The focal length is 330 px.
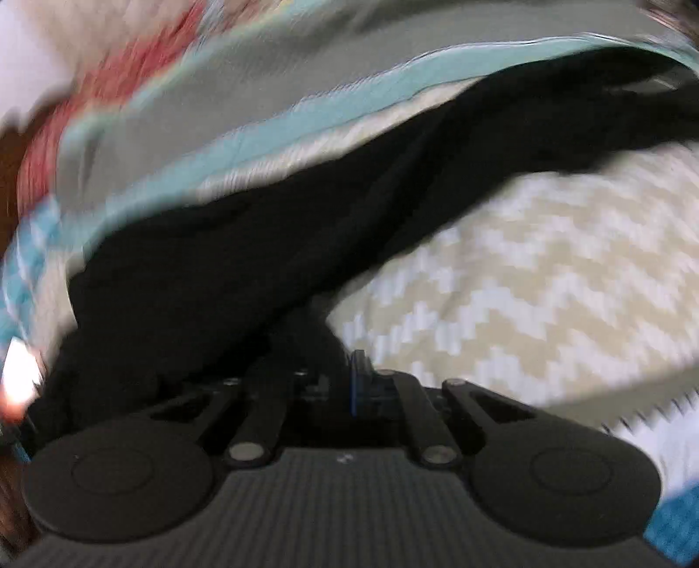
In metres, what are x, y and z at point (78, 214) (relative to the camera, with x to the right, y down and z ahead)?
(-0.527, -0.136, 0.475)

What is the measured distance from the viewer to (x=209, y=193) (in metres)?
0.251

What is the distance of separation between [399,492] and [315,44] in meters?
0.421

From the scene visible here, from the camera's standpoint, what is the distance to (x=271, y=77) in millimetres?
325

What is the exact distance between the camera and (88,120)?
52.9 cm

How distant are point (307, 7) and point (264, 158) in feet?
0.784

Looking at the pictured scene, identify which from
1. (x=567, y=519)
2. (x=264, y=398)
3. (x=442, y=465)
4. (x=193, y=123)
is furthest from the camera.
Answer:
(x=193, y=123)

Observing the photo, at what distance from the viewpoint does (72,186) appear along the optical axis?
49.5 cm

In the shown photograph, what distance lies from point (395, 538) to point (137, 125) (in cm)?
61.4

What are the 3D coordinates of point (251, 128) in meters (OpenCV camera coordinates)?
(-0.090, -0.150, 0.282)

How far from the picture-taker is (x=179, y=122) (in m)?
0.390

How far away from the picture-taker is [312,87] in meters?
0.270

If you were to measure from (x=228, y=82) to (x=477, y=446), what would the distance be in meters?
0.469

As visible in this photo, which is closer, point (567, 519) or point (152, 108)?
point (567, 519)

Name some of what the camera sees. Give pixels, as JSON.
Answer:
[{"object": "pants", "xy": [306, 227]}]

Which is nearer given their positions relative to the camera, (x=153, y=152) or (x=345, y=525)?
(x=345, y=525)

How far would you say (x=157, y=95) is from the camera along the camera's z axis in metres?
0.398

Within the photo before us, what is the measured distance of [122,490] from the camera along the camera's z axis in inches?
1.47
